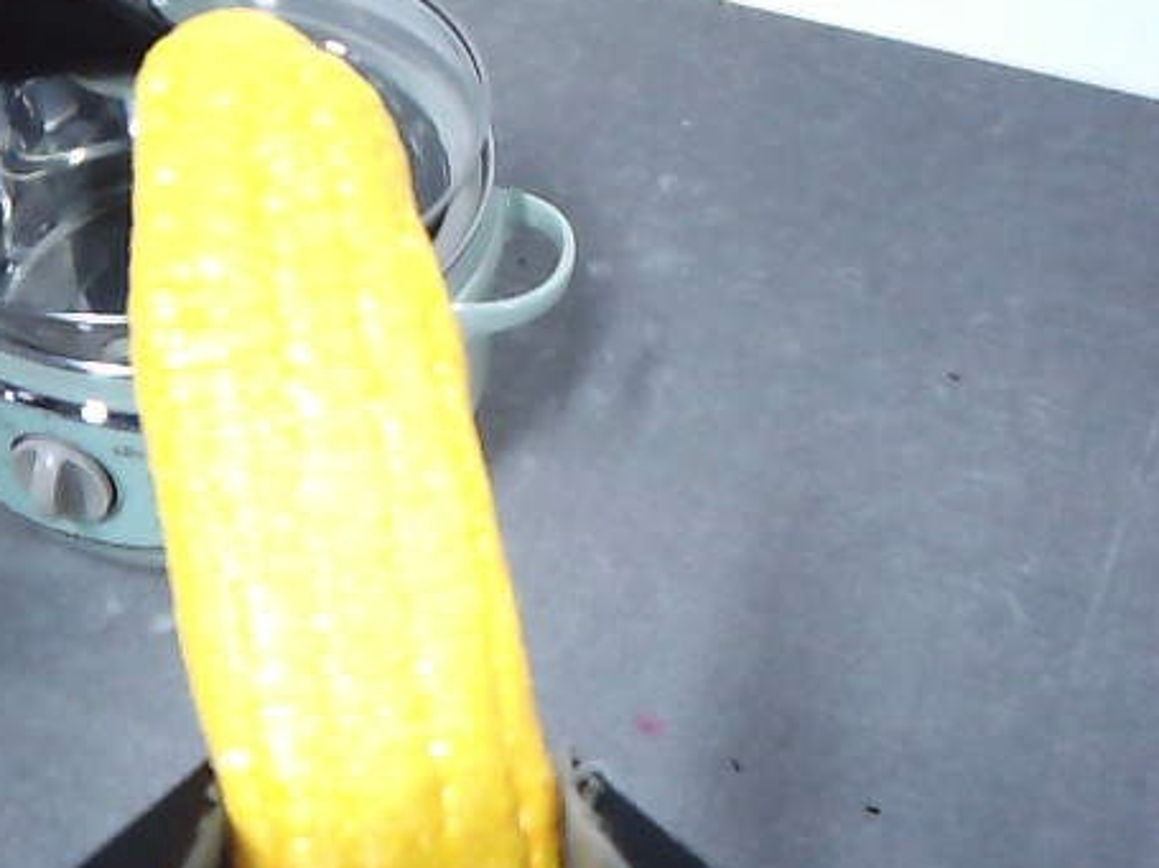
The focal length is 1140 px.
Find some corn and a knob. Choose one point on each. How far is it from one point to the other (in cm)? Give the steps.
Corn: pixel (350, 630), depth ~ 11.1 cm
Knob: pixel (67, 482), depth ~ 41.1 cm
Gap in the image plane ~ 12.3 cm
Depth gap = 41.1 - 11.1 = 30.0 cm
Total distance = sqrt(gap in the image plane**2 + depth gap**2) = sqrt(12.3**2 + 30.0**2) = 32.4 cm
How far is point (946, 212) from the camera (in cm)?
63.4
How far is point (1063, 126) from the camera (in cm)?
68.0
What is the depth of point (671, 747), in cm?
45.4
